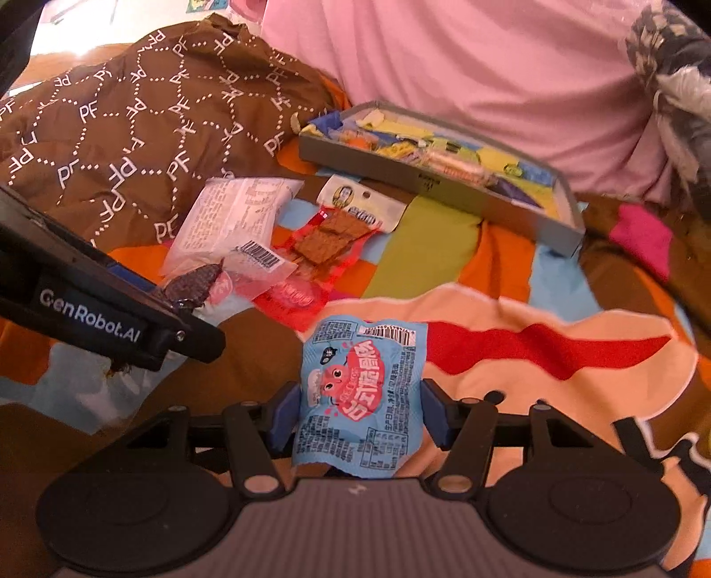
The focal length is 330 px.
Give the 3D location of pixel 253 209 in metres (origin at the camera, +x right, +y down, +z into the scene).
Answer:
(-0.093, -0.089, 0.272)

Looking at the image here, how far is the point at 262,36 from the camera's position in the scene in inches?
18.17

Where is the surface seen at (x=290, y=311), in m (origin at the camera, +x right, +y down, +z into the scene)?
(-0.052, 0.001, 0.248)

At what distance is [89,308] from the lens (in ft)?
0.206

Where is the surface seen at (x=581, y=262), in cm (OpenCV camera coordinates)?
(25.7, -5.6, 31.9)

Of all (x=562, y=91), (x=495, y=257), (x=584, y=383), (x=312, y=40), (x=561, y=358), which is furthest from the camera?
(x=312, y=40)

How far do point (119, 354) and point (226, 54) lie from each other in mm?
480

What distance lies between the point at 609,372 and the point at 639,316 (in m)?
0.079

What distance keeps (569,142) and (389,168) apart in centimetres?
36.6

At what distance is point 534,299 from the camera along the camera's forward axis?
270mm

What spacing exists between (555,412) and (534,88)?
568 mm

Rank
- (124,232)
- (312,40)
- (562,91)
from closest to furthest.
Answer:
(124,232), (562,91), (312,40)

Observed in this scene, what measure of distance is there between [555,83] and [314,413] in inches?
24.08

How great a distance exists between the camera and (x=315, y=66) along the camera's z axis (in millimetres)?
491

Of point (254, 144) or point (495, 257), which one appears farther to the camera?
point (254, 144)

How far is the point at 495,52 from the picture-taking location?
40.3 centimetres

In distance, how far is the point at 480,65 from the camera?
0.420m

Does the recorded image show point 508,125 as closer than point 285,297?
No

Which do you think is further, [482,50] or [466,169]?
[482,50]

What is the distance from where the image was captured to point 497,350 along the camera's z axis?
0.234 m

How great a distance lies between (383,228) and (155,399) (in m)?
0.241

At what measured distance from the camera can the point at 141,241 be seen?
244 mm

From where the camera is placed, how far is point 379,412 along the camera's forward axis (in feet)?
0.426
